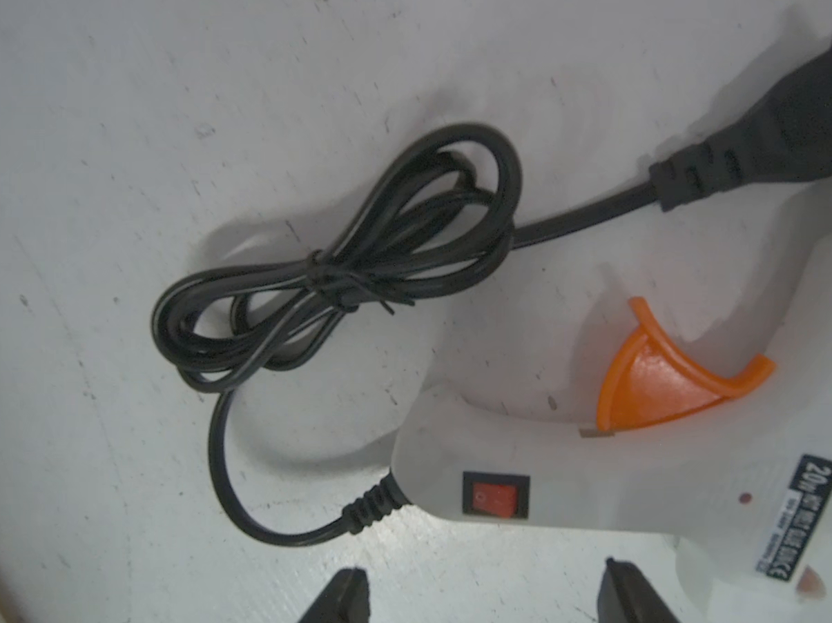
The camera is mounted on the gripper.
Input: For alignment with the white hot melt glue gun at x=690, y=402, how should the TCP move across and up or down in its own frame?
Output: Just 0.060 metres right and 0.016 metres up.
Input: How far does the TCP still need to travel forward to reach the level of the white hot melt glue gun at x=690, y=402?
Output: Roughly 0.032 metres ahead of the tips.
